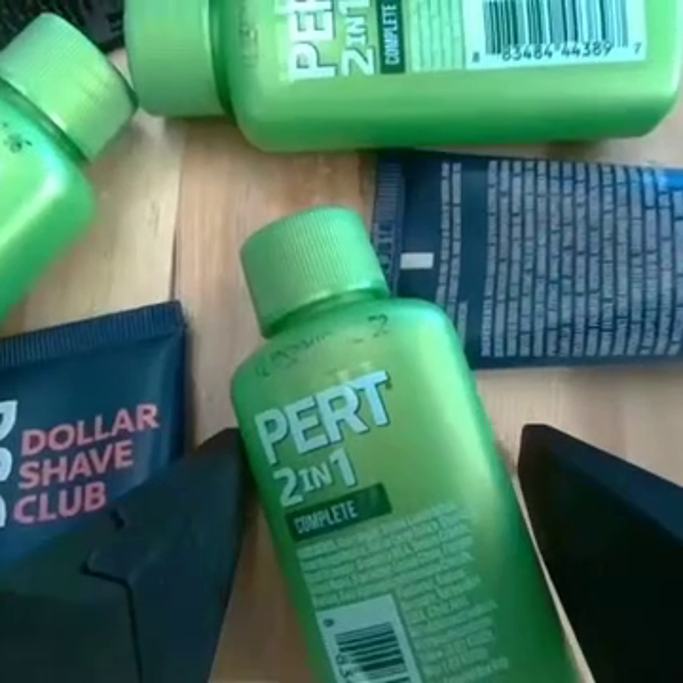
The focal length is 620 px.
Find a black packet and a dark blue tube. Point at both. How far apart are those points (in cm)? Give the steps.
Black packet: pixel (69, 456), depth ≈ 10.6 cm
Dark blue tube: pixel (647, 247), depth ≈ 10.3 cm
Difference in the image plane ≈ 10.4 cm
Depth difference = 10.6 - 10.3 = 0.3 cm
Straight-line distance = sqrt(difference in the image plane^2 + depth difference^2) = sqrt(10.4^2 + 0.3^2) = 10.4 cm
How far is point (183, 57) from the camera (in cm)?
10.8
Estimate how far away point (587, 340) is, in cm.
10.6
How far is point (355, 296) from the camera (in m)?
0.092
